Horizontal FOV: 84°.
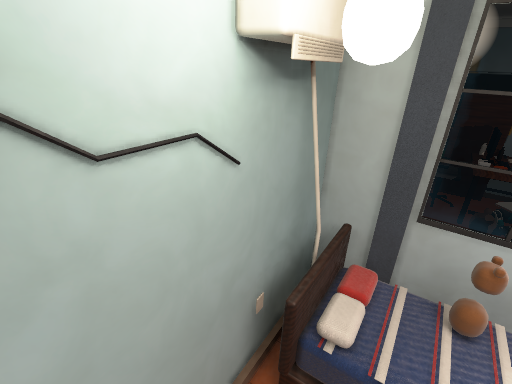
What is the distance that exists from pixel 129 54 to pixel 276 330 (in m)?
2.083

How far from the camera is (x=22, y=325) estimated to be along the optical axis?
0.677m

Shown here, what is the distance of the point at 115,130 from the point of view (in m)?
0.743

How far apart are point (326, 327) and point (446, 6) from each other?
189.6cm

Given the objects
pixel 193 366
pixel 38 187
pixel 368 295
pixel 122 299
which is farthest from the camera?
pixel 368 295

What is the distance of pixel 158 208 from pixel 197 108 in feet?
1.189

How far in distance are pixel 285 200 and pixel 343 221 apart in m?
0.803

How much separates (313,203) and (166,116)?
1.638 metres

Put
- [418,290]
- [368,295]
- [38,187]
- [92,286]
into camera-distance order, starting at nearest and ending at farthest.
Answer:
[38,187], [92,286], [368,295], [418,290]

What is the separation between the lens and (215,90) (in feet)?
3.327

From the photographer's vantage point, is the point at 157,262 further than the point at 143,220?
Yes

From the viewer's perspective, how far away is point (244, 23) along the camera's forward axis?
980 millimetres

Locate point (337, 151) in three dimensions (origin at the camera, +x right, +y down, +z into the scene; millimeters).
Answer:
(632, -314, 2191)

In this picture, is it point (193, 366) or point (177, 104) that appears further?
point (193, 366)

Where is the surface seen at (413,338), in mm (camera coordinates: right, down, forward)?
(943, 877, 1692)

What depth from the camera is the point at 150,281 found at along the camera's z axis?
3.257 feet

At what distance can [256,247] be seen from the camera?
1.627 meters

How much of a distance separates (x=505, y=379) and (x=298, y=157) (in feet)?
5.304

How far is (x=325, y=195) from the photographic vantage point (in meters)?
2.373

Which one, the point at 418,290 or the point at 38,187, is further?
the point at 418,290

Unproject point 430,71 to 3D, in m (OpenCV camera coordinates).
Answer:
(1.029, -0.711, 1.667)

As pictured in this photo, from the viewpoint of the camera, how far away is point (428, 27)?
160.7 cm

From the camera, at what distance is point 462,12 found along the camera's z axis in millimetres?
1508
